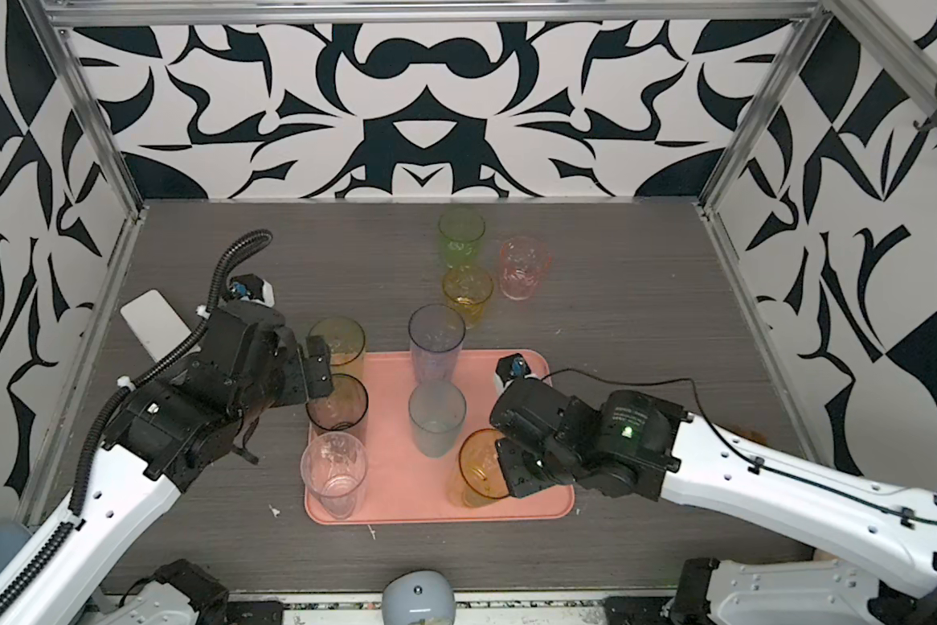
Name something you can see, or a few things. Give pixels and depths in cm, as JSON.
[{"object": "clear tall glass", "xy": [334, 463], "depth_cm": 82.8}, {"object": "green short glass", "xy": [462, 228], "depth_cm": 107.7}, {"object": "white round timer device", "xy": [419, 606], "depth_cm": 69.8}]
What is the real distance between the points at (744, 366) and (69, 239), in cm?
118.1
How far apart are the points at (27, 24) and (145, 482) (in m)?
0.825
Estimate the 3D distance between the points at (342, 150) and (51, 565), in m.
0.887
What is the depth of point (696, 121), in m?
1.153
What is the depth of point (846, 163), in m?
0.916
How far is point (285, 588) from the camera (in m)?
0.790
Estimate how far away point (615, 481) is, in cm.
50.7
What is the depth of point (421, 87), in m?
1.100
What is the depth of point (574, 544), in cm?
83.4
